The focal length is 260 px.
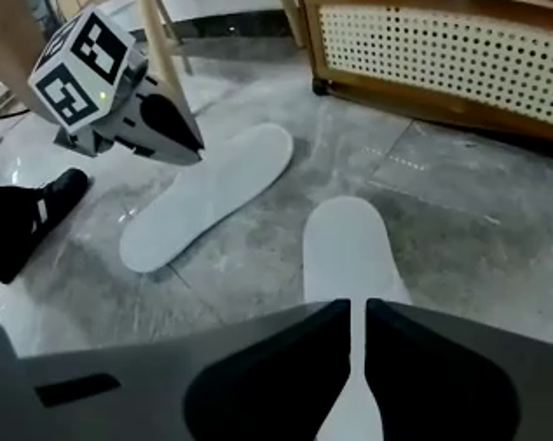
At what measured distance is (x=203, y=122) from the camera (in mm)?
532

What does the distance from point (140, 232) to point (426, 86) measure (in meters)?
0.454

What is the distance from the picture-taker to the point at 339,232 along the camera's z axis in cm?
27.5

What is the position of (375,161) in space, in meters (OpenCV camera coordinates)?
(0.130, -0.079, 0.329)

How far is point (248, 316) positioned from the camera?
0.269 metres

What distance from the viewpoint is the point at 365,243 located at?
258mm

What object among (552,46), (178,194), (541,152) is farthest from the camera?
(178,194)

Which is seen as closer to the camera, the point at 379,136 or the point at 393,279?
the point at 393,279

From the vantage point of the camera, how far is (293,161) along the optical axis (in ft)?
1.242

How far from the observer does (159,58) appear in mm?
467

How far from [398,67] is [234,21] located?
86.9 cm

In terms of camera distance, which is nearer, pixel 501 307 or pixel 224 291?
pixel 501 307

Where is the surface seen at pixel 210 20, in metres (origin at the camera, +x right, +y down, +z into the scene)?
(-0.334, -0.821, 0.968)

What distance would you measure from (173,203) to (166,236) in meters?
0.059

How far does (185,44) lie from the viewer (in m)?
1.102

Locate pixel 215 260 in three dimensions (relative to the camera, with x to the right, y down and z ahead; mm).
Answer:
(-71, 47, 321)

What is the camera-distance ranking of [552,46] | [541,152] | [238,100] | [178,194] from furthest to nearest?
[238,100] > [178,194] > [541,152] > [552,46]

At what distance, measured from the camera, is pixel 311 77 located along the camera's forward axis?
1.749 ft

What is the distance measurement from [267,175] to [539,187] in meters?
0.367

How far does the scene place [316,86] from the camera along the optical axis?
45.9cm

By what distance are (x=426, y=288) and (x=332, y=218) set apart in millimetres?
122

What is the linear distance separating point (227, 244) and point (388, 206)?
19.4cm

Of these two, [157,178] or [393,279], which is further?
[157,178]
